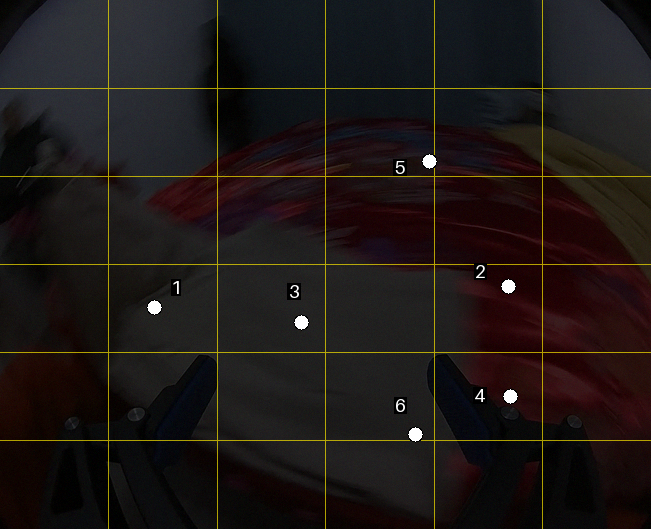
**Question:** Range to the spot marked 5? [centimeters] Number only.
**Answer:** 63.0

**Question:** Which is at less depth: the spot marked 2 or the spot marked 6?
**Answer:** spot marked 6

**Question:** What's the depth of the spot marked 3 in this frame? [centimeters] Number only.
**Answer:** 22.0

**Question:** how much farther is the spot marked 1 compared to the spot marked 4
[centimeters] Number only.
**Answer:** 10.5

